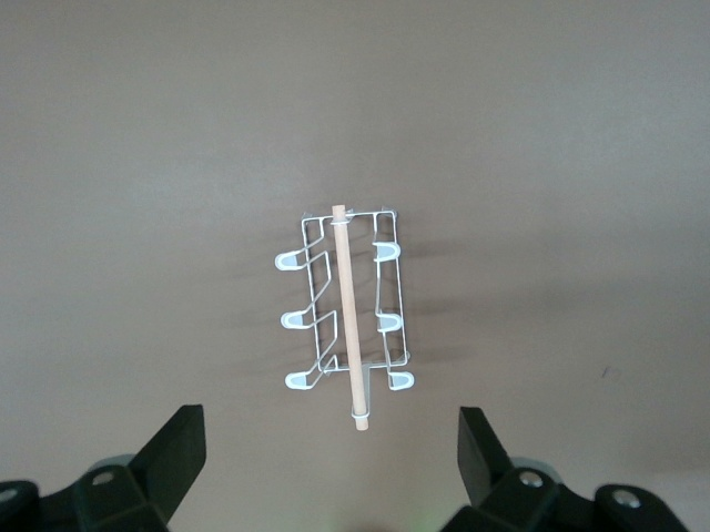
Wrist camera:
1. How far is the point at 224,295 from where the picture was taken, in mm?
About 639 millimeters.
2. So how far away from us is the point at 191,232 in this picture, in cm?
The depth is 62.6 centimeters.
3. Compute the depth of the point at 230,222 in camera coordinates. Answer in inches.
The camera is 24.5 inches from the point at 230,222.
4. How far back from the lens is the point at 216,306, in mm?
It's roughly 642 millimeters from the lens.
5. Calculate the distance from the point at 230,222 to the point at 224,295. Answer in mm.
approx 109 millimeters
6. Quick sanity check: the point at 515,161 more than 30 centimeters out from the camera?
Yes
